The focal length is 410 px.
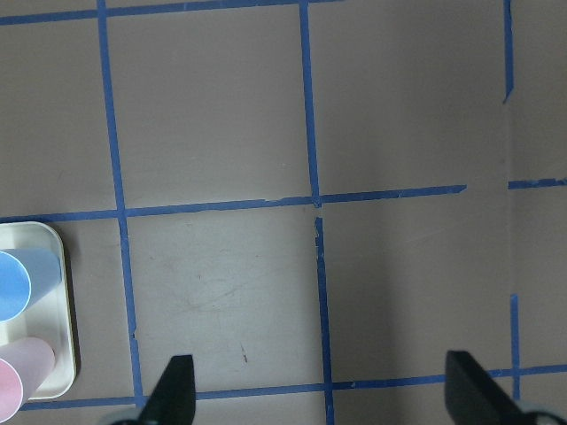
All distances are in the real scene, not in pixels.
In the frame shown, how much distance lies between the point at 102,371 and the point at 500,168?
55.8 cm

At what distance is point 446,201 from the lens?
507mm

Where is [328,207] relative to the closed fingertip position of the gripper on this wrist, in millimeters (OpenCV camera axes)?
(40, -65, 346)

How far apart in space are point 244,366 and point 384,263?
0.218 m

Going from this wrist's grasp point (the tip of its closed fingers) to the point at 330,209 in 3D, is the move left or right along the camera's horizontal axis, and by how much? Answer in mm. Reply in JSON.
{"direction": "right", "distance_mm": 43}

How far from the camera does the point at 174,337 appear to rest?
1.697 feet

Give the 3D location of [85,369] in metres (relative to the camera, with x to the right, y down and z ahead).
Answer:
(-0.254, 0.197, 0.520)

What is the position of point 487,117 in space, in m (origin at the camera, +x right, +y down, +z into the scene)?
(0.245, -0.118, 0.499)

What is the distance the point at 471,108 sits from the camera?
49.8 cm

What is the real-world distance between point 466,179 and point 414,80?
13.7 centimetres

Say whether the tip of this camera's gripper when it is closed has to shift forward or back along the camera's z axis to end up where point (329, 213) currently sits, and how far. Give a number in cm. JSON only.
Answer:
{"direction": "forward", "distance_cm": 34.6}

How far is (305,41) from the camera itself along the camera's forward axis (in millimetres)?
490

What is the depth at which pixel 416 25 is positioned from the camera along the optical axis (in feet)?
1.608

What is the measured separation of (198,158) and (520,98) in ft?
1.304

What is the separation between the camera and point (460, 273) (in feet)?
1.685

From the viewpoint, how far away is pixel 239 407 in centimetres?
52.5

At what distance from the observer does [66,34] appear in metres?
0.487

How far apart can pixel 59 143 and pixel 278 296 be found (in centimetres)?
32.5

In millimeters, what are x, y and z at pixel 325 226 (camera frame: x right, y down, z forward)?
(49, 15, 508)

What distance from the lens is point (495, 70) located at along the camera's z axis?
1.624ft

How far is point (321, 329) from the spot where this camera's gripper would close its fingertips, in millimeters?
370

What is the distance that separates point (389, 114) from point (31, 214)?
1.490 ft
